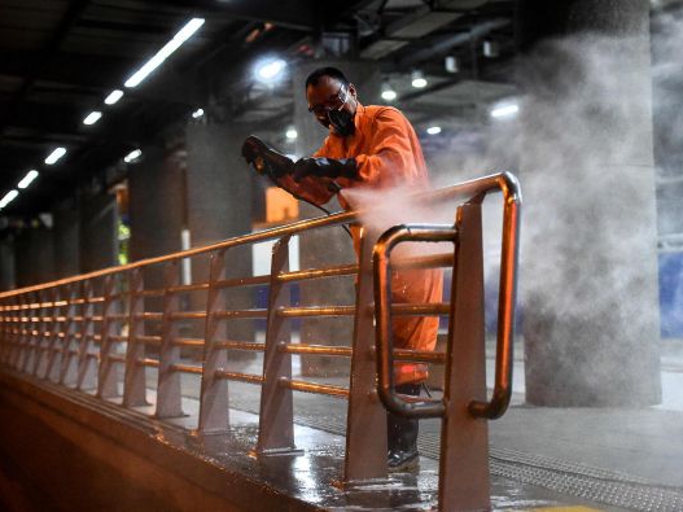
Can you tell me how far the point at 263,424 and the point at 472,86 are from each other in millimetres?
16803

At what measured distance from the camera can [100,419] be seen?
24.0 feet

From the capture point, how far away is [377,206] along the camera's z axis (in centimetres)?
383

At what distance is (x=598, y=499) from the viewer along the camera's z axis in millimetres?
3956

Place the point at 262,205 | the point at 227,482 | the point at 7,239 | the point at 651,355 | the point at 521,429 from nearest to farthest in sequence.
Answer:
1. the point at 227,482
2. the point at 521,429
3. the point at 651,355
4. the point at 262,205
5. the point at 7,239

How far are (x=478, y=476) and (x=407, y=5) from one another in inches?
459

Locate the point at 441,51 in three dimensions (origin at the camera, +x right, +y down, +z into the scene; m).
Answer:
(1.75, -3.59, 17.61)

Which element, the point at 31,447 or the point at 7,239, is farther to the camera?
the point at 7,239

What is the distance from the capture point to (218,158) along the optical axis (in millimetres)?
18832

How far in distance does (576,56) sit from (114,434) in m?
4.55

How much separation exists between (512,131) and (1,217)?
24.2 metres

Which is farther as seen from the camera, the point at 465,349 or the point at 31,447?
the point at 31,447

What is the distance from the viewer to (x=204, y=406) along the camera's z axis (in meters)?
5.76

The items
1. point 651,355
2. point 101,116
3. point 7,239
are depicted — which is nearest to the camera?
point 651,355

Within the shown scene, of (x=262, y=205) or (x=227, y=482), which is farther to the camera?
(x=262, y=205)

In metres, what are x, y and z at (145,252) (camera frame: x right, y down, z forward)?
(-4.45, -0.09, 22.88)

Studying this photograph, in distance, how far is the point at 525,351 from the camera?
328 inches

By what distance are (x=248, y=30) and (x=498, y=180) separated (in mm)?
13380

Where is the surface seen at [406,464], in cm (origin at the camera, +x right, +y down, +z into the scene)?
(27, 88, 422)

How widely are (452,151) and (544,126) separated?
1803cm

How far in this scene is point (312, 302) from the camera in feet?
43.3

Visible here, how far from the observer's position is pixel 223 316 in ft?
18.9

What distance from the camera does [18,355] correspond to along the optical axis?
14367 millimetres
